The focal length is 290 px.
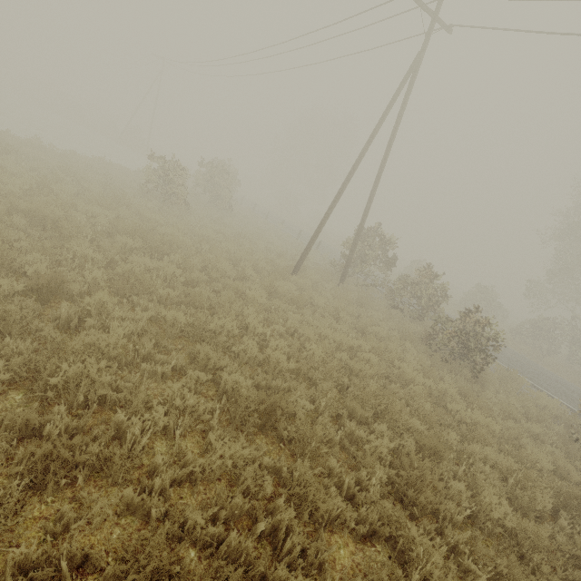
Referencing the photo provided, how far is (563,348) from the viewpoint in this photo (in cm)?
3497

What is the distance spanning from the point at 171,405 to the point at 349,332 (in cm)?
661

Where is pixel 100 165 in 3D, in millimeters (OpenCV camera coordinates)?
(-10833, -7110, 16547)

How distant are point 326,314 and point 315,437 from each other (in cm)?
630

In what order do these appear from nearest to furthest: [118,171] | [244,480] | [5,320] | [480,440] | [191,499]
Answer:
1. [191,499]
2. [244,480]
3. [5,320]
4. [480,440]
5. [118,171]

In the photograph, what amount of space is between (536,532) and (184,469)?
211 inches

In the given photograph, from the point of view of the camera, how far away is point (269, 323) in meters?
8.12

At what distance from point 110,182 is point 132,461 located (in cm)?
1594

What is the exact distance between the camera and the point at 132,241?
808 cm

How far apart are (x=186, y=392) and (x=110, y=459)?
111 centimetres

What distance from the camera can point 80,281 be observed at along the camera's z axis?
575 cm

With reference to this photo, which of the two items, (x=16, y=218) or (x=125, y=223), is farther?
(x=125, y=223)

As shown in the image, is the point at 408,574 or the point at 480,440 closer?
the point at 408,574

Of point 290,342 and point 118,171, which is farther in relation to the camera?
point 118,171

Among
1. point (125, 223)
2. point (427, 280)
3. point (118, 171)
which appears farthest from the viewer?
point (118, 171)

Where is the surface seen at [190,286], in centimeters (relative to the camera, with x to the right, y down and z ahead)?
(-266, -11, 771)

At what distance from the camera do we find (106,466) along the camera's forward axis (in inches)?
129

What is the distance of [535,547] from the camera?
14.5 feet

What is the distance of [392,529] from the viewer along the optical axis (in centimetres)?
367

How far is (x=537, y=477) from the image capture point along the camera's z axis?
5.87 metres

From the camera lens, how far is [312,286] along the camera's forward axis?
13031 mm

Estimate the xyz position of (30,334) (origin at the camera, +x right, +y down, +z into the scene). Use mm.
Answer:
(-4015, 680, 4484)
